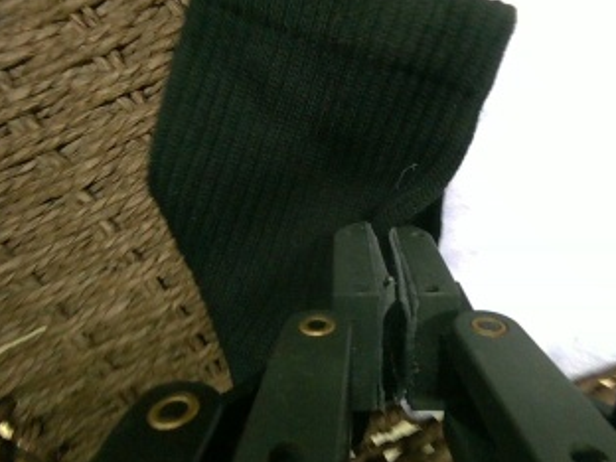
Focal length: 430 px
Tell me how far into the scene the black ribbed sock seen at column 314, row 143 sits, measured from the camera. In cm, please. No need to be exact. approximately 10 centimetres
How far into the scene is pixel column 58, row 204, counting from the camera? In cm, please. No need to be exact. approximately 13 centimetres
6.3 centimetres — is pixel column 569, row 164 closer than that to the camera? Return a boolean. false
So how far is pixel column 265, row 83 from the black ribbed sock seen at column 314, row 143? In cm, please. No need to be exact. approximately 2 centimetres
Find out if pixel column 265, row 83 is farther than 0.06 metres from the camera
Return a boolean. true
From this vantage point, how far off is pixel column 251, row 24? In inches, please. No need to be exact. approximately 4 inches
